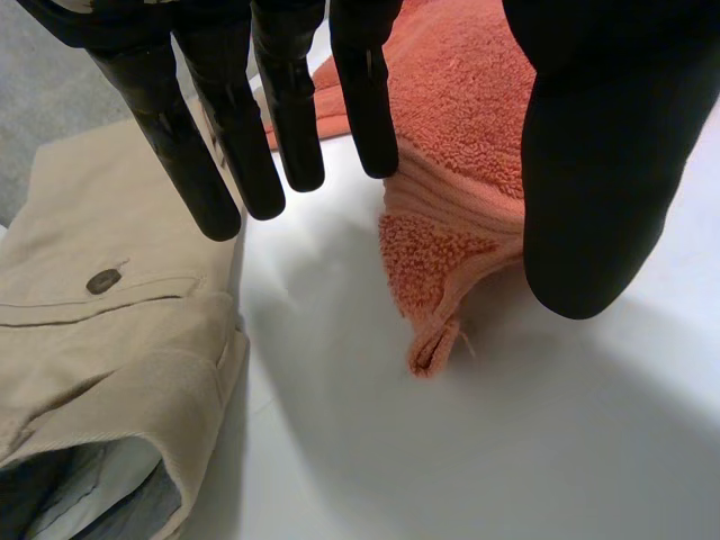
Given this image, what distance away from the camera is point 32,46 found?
0.49 meters

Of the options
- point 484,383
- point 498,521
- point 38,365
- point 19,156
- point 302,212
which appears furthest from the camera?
point 19,156

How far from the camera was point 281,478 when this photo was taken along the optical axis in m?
0.15

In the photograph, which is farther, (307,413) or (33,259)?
(33,259)

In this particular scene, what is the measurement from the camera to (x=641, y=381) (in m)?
0.13

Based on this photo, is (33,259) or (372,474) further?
(33,259)

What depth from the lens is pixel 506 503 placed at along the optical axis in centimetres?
12.5

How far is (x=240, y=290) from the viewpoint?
0.20 meters

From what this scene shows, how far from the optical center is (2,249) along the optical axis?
0.26 metres

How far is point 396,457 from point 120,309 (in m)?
0.14

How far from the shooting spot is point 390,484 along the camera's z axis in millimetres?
137

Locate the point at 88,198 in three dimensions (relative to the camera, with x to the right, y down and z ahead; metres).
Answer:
(-0.169, -0.047, 0.271)

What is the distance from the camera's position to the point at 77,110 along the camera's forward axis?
53.5 cm

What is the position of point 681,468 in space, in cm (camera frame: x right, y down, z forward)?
(8.6, 5.3, 11.8)

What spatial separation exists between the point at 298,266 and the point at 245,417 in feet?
0.23

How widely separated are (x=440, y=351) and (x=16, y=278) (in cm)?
23.6

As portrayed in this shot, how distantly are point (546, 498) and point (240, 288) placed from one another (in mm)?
148

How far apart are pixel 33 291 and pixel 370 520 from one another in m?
0.21

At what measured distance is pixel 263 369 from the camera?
0.576 ft

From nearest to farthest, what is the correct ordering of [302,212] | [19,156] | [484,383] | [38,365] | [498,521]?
[498,521] < [484,383] < [38,365] < [302,212] < [19,156]

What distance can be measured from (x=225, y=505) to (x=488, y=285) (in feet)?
0.40

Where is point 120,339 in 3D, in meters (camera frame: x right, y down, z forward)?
(-0.098, 0.027, 0.179)

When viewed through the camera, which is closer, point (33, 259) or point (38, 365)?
point (38, 365)
